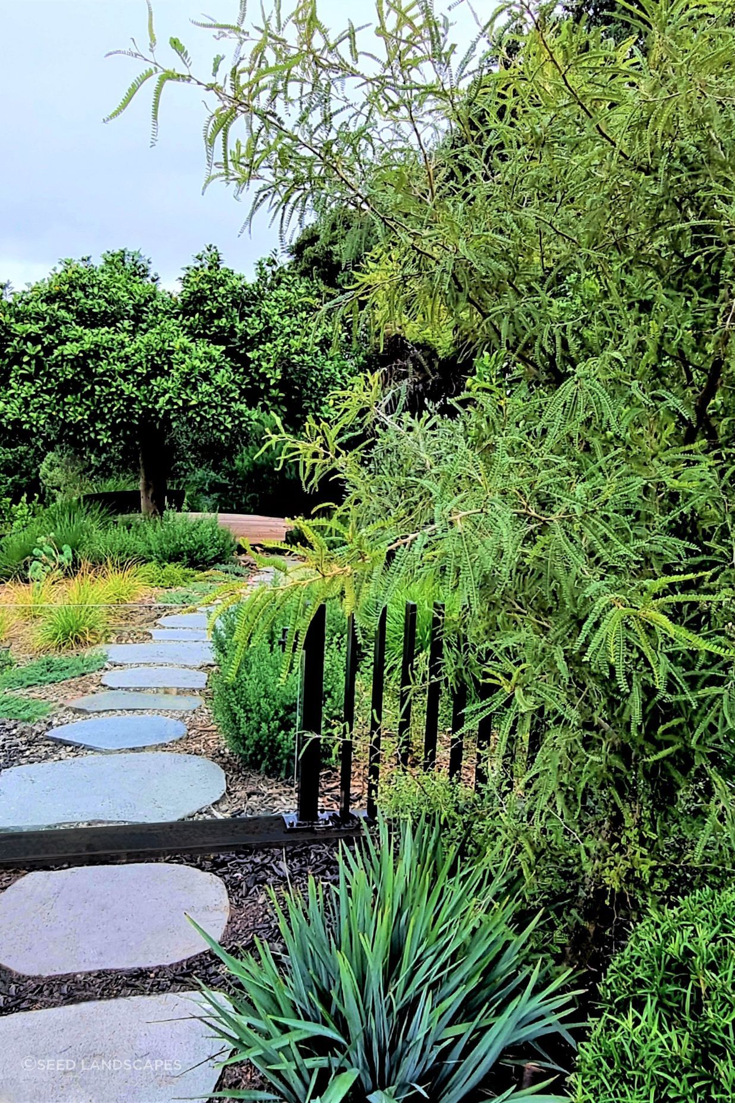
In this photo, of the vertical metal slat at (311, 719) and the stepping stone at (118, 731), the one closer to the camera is the vertical metal slat.
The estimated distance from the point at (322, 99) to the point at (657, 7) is 72 centimeters.
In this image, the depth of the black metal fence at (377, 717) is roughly 286 centimeters.
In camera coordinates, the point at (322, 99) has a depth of 201 centimeters.
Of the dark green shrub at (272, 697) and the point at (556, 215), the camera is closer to the point at (556, 215).
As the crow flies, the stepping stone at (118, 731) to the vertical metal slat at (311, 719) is 139 centimeters.
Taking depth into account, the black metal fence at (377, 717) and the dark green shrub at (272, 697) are 86 centimeters apart.
